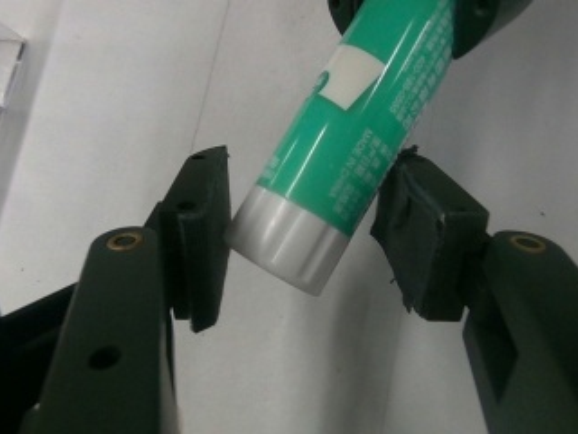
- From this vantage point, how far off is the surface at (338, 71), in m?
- 0.084 m
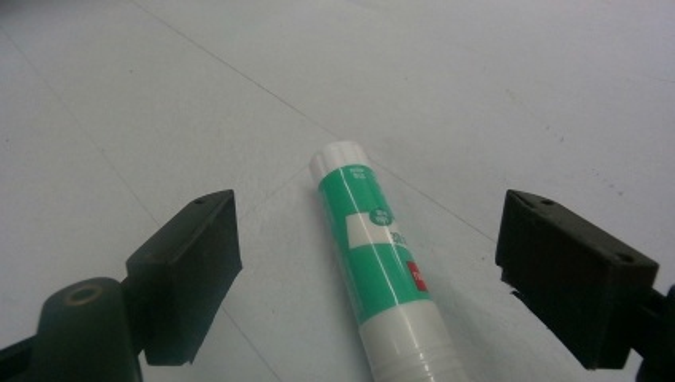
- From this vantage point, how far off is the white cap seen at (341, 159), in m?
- 0.139 m
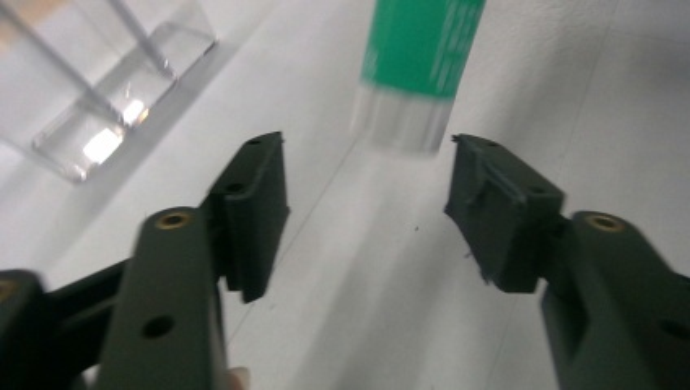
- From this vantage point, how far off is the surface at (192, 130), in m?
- 0.201 m
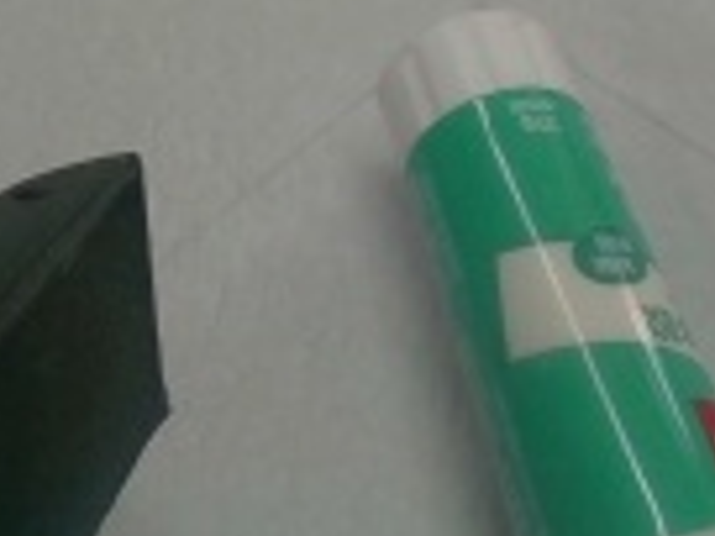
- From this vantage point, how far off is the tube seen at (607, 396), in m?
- 0.115 m
